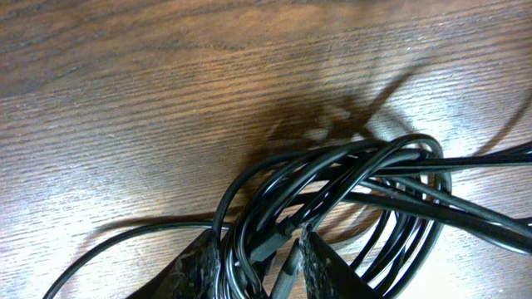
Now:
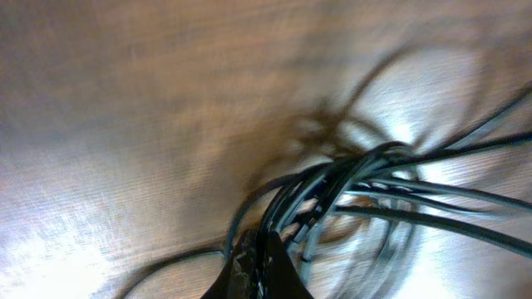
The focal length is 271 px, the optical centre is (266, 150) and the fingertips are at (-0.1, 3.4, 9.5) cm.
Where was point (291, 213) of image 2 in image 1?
[290, 196]
